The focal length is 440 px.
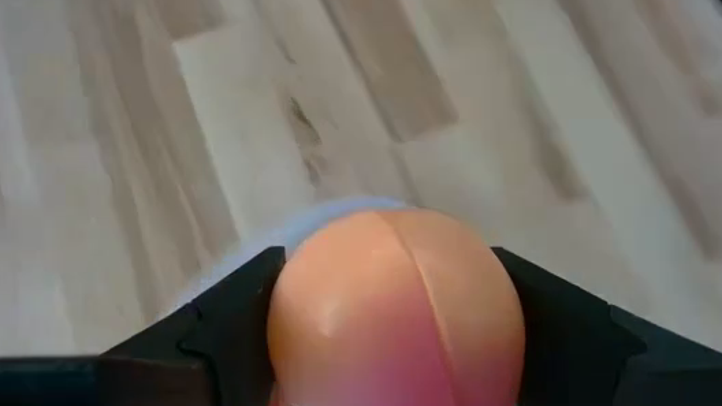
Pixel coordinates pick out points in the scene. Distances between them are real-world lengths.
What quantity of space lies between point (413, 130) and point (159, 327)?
0.201 metres

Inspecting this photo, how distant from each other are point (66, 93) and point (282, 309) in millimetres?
236

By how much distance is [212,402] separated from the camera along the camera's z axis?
60mm

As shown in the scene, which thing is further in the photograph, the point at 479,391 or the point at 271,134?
the point at 271,134

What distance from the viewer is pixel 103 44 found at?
0.821ft

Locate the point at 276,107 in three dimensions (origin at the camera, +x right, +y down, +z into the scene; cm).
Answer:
(-4.7, -5.4, 24.7)

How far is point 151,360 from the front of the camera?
0.183 ft

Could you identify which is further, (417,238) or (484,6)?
(484,6)

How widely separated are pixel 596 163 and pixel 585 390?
0.696 feet

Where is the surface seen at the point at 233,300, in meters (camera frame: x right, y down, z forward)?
(-0.022, 0.016, 0.075)

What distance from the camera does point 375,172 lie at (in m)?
0.241

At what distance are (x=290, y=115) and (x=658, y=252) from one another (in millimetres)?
213

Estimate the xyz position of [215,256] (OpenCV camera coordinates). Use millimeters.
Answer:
(-75, 27, 226)

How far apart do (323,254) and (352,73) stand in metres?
0.192

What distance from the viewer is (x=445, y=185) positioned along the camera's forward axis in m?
0.241

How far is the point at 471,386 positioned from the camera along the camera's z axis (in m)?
0.073

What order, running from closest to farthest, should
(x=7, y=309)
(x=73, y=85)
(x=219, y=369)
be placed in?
(x=219, y=369) < (x=7, y=309) < (x=73, y=85)

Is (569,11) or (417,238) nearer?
(417,238)

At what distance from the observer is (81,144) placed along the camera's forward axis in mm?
236

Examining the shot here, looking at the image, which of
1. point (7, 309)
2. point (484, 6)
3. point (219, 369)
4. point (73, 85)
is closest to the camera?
point (219, 369)

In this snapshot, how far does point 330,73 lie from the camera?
0.832 feet

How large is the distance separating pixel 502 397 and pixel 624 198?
0.211 m

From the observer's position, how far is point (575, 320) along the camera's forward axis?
0.232ft
